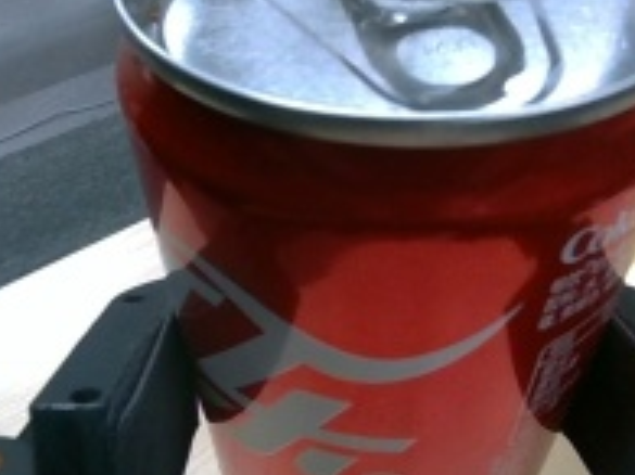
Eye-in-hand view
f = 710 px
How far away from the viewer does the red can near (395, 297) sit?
0.061 m
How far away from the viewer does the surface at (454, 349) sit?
0.066 m
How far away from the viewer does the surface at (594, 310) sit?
0.072 m
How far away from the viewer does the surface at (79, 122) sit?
1.618 m
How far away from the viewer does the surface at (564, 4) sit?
0.070 m
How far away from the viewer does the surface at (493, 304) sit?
0.063 m
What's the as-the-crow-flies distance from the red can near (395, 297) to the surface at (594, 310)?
0.024 m
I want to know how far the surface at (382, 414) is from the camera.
0.072 m
